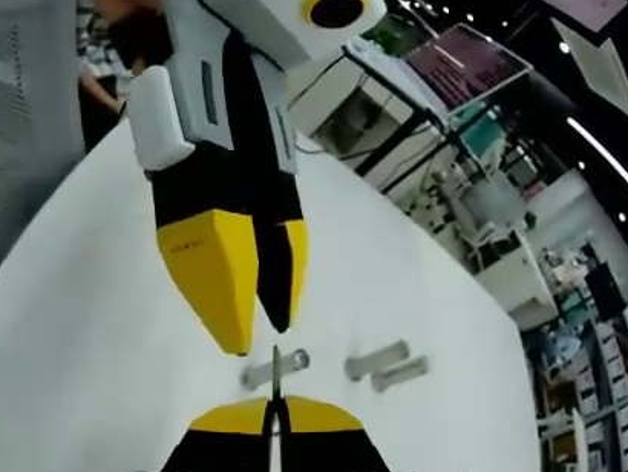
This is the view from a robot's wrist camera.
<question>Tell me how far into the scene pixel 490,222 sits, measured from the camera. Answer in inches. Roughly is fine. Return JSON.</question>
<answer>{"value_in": 92}</answer>
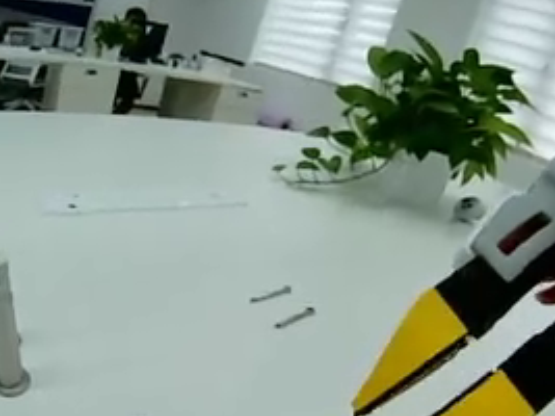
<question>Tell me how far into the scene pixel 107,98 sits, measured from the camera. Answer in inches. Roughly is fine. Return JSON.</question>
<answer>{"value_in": 108}</answer>
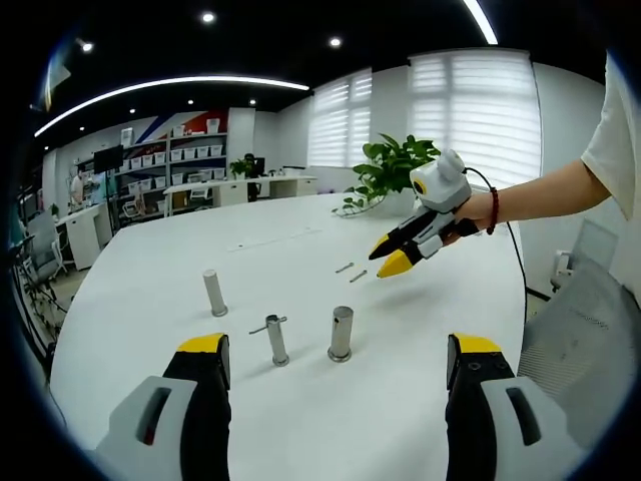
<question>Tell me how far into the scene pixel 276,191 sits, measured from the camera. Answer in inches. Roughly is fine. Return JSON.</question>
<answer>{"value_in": 147}</answer>
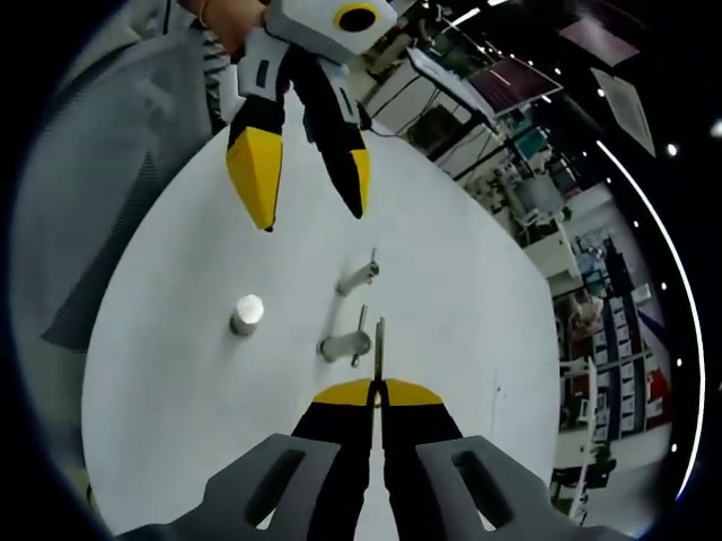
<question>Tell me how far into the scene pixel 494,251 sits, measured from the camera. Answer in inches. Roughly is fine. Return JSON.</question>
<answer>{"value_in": 22}</answer>
